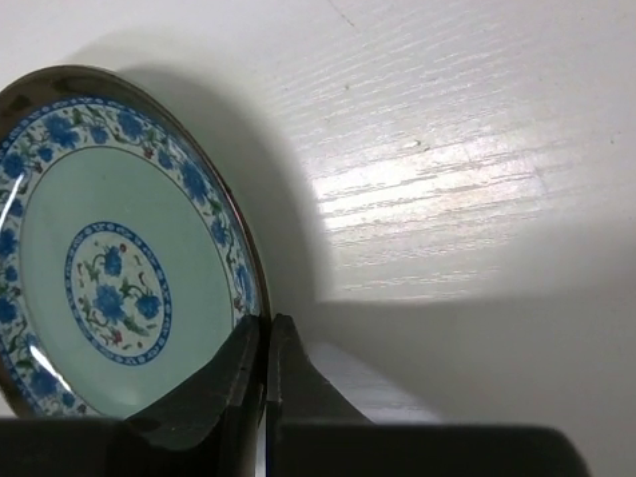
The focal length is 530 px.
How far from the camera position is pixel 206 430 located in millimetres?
69

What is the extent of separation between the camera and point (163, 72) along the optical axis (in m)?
0.169

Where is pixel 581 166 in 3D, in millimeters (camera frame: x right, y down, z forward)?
(55, -15, 113)

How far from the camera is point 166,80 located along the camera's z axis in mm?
169

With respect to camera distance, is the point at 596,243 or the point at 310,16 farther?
the point at 310,16

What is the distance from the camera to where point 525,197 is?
120mm

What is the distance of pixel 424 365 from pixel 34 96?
5.94 inches

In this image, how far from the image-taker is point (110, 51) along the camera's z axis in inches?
7.10

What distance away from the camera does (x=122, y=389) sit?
19.3 centimetres

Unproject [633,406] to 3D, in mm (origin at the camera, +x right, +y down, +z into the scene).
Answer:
(68, 36, 114)

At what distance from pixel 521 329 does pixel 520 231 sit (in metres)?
0.023

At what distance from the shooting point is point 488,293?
0.414ft

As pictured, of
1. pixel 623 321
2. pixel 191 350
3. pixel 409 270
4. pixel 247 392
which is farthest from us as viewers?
pixel 191 350

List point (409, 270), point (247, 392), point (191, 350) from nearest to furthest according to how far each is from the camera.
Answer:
point (247, 392), point (409, 270), point (191, 350)

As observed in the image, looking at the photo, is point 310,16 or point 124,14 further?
point 124,14

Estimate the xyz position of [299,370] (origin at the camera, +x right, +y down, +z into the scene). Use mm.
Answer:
(-4, 25, 100)

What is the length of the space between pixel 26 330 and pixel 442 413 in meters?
0.172

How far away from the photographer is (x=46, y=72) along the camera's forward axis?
16.5 centimetres

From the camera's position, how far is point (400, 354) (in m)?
0.138

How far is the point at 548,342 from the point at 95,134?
0.147 metres

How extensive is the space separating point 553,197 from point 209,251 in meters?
0.095

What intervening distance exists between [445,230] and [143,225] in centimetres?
9.8

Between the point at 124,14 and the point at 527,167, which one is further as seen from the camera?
the point at 124,14
